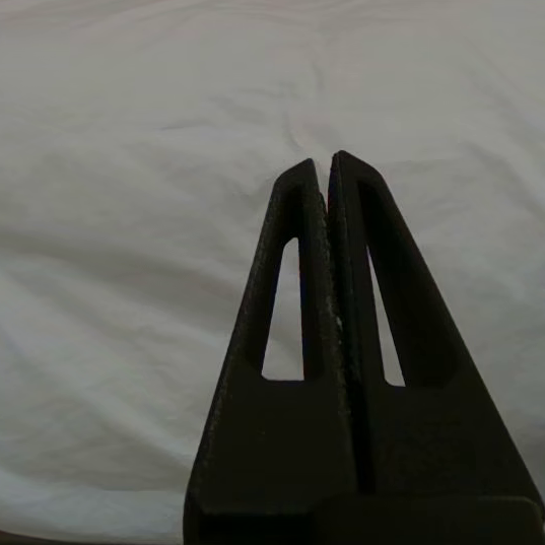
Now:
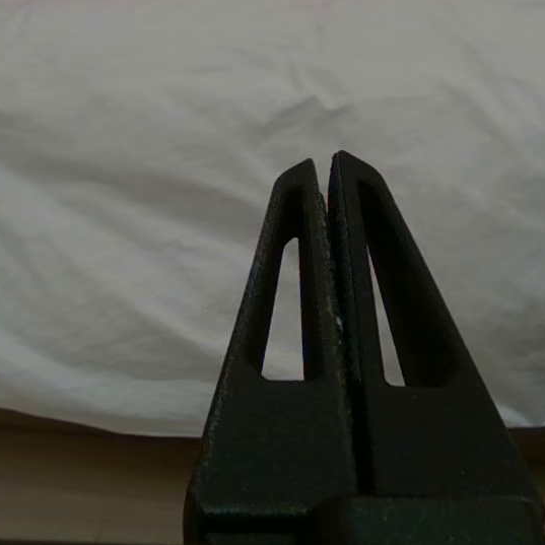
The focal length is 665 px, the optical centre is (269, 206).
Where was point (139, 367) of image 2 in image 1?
[105, 479]
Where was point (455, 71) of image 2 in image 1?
[485, 128]
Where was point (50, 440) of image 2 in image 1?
hidden
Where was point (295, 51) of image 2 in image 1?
[292, 101]
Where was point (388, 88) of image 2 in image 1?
[404, 150]
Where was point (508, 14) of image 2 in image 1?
out of view
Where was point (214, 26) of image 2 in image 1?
[195, 69]
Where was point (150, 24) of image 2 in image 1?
[119, 66]
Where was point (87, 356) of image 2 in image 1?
[43, 465]
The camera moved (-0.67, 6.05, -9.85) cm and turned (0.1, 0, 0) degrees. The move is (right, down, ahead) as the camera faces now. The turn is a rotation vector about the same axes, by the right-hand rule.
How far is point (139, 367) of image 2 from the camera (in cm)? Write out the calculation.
Same point in image 1: (105, 479)
Lens distortion: small
Corrected for the turn = (105, 479) rotated by (-0.1, 0, 0) degrees = (105, 480)
Parallax in y = 480 − 367 = 113 px
Pixels from centre = 480 − 206 = 274 px
Depth = (focal length × move down − pixels from centre × move ahead) / parallax = (665 × 6.05 − 274 × (-9.85)) / 113 = (4023.25 − (-2698.9)) / 113 = 6722.15 / 113 = 59.5 cm
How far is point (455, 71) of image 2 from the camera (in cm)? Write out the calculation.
Same point in image 1: (485, 128)
Lens distortion: small
Corrected for the turn = (485, 128) rotated by (-0.1, 0, 0) degrees = (485, 129)
Parallax in y = 129 − 71 = 58 px
Pixels from centre = 129 − 206 = -77 px
Depth = (focal length × move down − pixels from centre × move ahead) / parallax = (665 × 6.05 − (-77) × (-9.85)) / 58 = (4023.25 − 758.45) / 58 = 3264.8 / 58 = 56.3 cm
